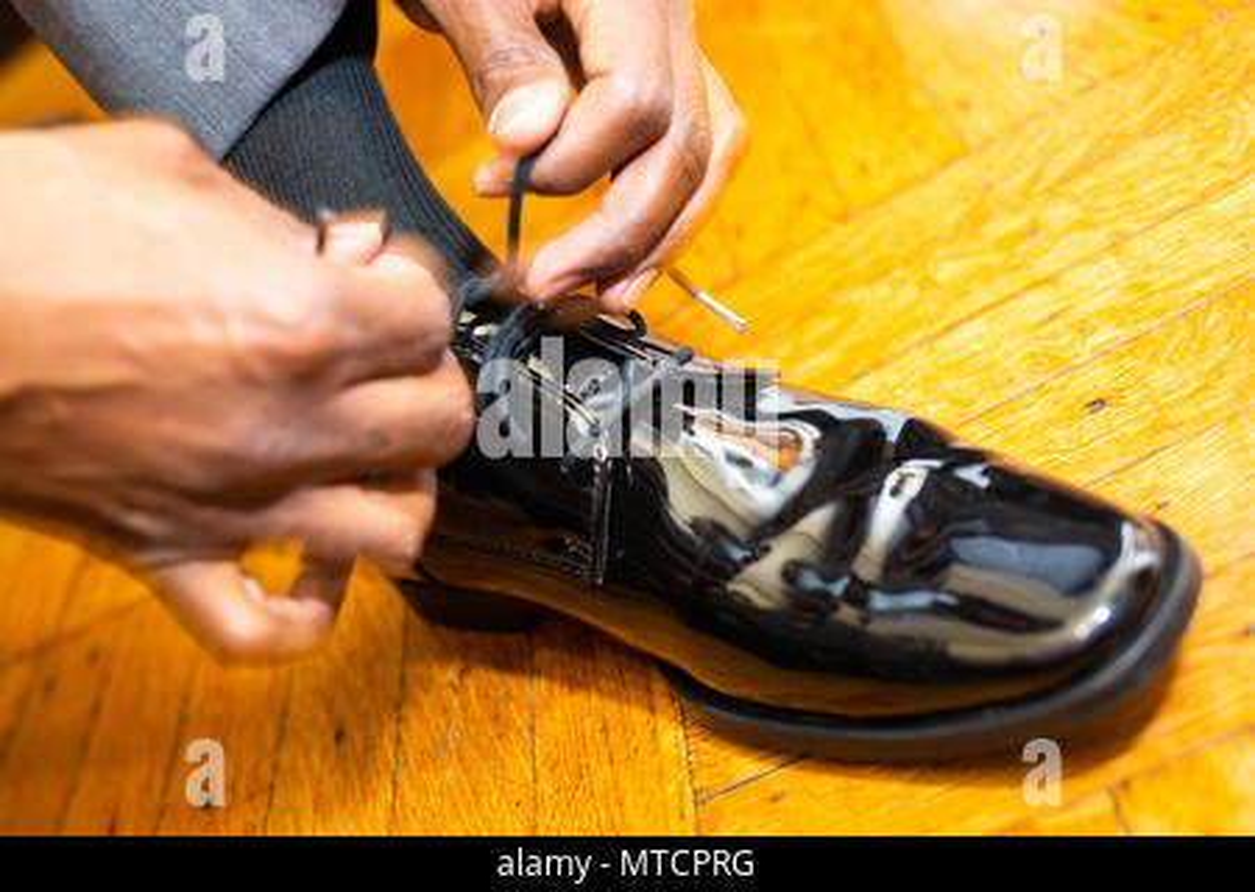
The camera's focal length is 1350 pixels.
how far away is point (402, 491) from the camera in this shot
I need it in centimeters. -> around 41.4 cm
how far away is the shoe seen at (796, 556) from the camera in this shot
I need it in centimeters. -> around 43.7 cm
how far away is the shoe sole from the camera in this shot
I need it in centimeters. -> around 41.8 cm
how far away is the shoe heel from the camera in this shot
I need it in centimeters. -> around 53.9 cm
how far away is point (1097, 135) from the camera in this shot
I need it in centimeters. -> around 61.3 cm
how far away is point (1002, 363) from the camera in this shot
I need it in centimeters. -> around 54.7 cm
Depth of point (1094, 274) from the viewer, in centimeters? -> around 55.8 cm
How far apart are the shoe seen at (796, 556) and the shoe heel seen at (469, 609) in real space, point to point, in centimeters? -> around 15.9 cm
